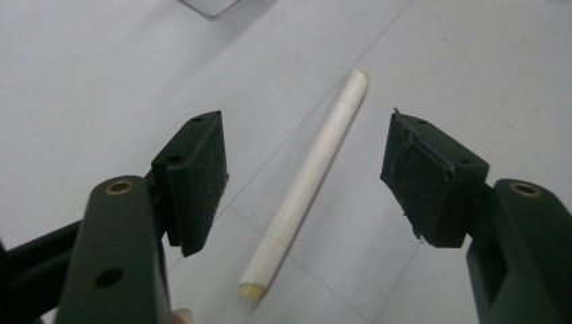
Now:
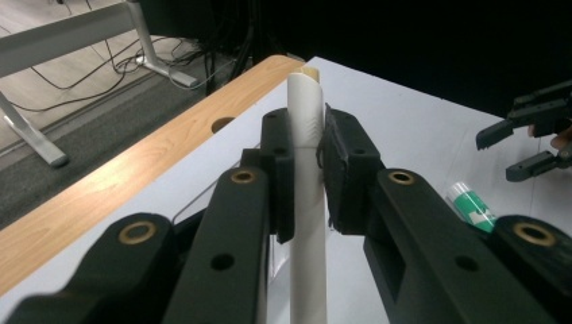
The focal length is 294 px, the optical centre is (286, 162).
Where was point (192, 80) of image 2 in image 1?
out of view
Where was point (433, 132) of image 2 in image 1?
out of view
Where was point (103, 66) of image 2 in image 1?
out of view
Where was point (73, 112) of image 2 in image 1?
out of view
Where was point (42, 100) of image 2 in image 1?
out of view
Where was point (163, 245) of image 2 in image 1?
on the gripper
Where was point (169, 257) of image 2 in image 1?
on the gripper
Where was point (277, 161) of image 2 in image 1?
on the gripper
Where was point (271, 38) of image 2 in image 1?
out of view
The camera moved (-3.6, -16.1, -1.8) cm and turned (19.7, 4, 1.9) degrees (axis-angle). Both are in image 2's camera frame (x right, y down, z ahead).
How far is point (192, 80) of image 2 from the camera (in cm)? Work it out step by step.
In image 1: out of view, so can't triangulate
Estimated depth ≈ 161.4 cm
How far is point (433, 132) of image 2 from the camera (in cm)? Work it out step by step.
In image 1: out of view, so can't triangulate
Estimated depth ≈ 43.6 cm
